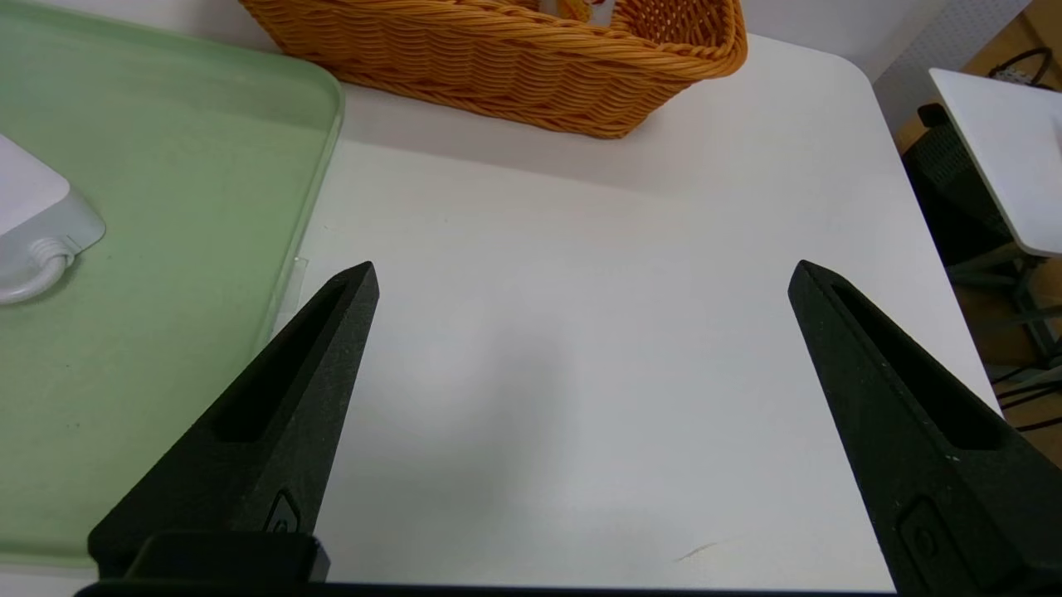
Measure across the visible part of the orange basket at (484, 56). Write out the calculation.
Real size ≈ 23.3 cm
Edges: (328, 69), (737, 69)
Size in pixels = 737 − 328 = 409 px
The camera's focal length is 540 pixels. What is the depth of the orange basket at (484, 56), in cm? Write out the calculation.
Distance = focal length × real size ÷ size in pixels = 540 × 23.3 ÷ 409 = 30.8 cm
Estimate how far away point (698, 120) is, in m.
0.39
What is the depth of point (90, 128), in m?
0.28
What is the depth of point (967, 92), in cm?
99.7
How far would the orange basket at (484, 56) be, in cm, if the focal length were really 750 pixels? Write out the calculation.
Distance = focal length × real size ÷ size in pixels = 750 × 23.3 ÷ 409 = 42.7 cm
